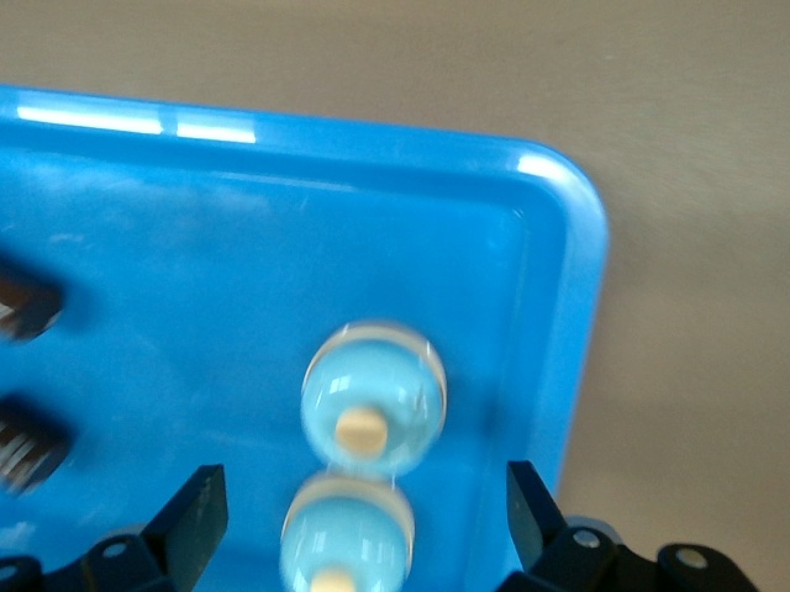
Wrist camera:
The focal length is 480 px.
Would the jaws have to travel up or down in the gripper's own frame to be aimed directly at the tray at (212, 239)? Move the gripper up.
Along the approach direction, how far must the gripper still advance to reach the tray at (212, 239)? Looks like 6.1 cm.
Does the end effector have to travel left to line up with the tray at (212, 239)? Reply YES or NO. YES
